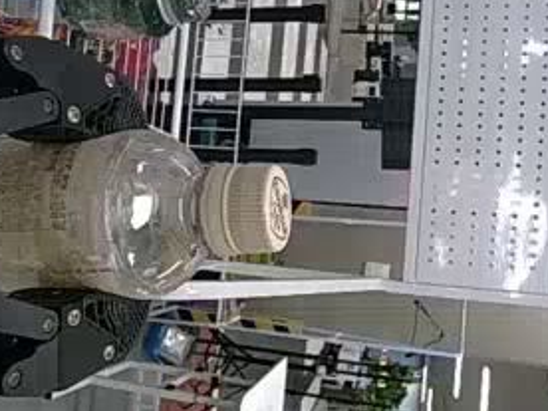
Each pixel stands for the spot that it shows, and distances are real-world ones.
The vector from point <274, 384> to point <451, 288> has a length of 4 ft.
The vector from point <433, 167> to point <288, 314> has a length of 6 ft.
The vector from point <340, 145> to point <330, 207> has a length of 1 ft.
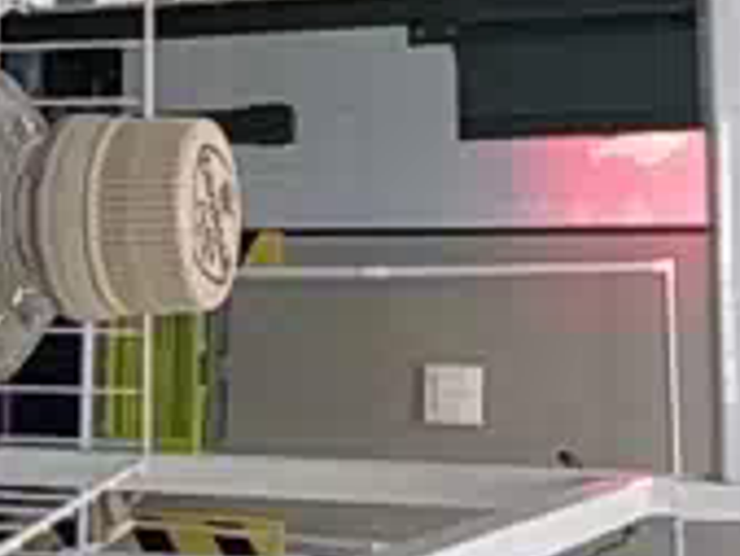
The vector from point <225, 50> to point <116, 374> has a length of 3 ft.
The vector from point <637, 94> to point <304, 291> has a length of 3 ft.
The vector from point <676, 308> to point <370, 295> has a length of 2 ft.
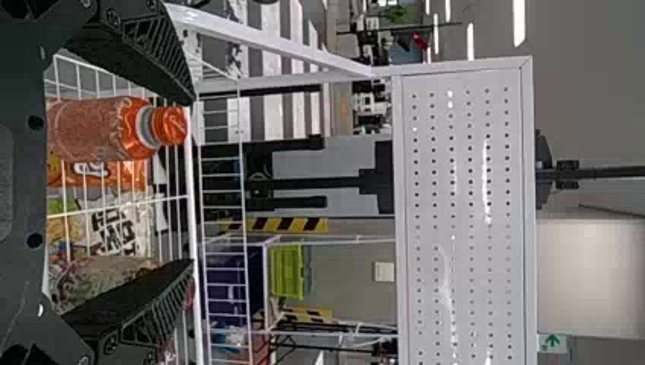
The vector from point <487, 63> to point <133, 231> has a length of 2 ft.
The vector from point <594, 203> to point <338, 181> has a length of 6 ft.
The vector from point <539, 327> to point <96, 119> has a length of 8 ft.
